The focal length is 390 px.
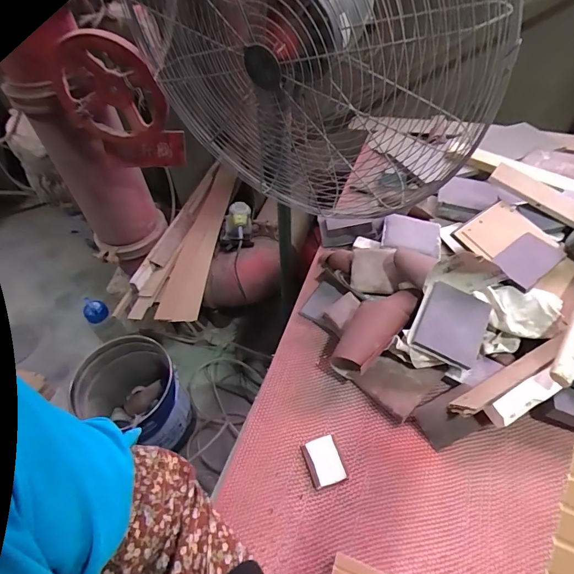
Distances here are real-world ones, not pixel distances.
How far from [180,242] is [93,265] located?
759 millimetres

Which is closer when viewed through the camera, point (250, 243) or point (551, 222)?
point (551, 222)

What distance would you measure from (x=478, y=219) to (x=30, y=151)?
1.441 meters

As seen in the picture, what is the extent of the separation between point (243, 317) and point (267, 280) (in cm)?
26.5

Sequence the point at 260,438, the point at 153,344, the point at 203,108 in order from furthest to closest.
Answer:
1. the point at 153,344
2. the point at 203,108
3. the point at 260,438

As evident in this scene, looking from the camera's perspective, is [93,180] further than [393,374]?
Yes

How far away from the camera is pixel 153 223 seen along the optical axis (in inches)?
50.76

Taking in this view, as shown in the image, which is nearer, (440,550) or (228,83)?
(440,550)

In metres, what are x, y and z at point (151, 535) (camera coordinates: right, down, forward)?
(-0.102, 0.188, 0.297)

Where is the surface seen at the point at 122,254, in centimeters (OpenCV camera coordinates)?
(-53.0, -10.5, 126.4)

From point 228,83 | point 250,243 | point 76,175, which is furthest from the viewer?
point 250,243

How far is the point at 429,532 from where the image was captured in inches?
21.29

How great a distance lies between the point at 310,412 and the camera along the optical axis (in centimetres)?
64.7

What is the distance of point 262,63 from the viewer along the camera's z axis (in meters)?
0.606

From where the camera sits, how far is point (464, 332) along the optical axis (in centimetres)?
64.4

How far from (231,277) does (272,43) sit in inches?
32.33

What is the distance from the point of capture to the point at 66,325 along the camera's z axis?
1572 mm

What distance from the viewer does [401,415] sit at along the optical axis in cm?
62.6

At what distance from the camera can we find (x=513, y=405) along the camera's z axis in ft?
1.869

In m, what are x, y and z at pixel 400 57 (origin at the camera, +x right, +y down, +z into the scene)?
(0.168, -0.340, 0.582)

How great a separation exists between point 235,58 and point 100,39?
28.7cm

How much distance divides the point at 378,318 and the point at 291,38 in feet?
1.505

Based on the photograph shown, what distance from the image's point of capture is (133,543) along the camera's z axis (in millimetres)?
291
